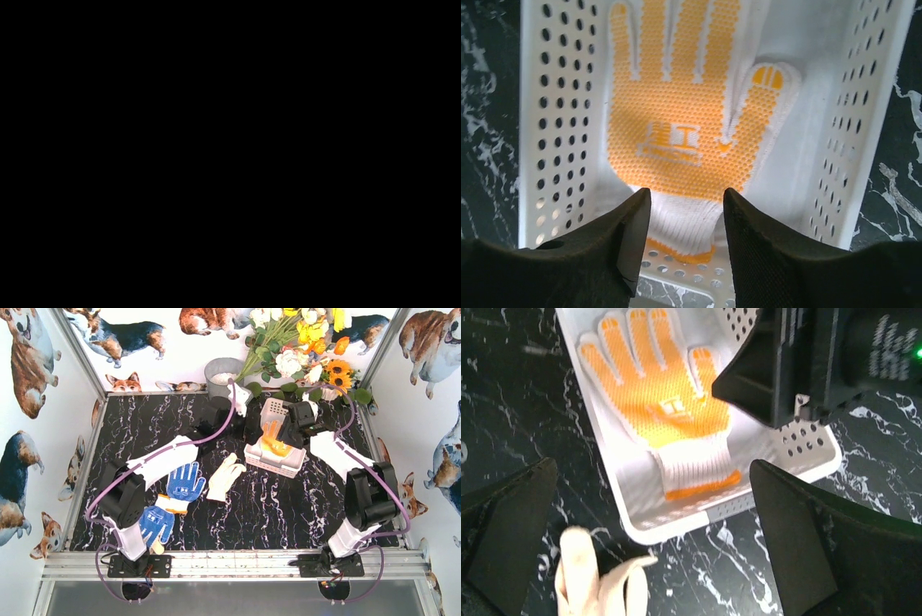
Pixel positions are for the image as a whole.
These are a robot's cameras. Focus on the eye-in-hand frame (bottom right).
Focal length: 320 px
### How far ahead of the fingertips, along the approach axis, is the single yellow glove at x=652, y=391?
17.6cm

